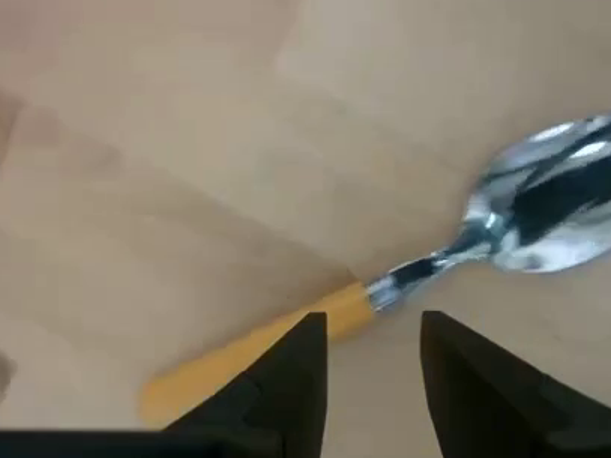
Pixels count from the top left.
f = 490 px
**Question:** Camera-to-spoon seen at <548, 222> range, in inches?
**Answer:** About 5.4 in.

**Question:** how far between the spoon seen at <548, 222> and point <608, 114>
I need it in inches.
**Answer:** Estimated: 1.4 in.

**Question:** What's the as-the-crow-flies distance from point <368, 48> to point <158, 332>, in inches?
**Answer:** Roughly 4.6 in.

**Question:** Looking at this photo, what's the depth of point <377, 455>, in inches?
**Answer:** Its depth is about 6.4 in.

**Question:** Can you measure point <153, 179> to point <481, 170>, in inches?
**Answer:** Looks like 4.1 in.

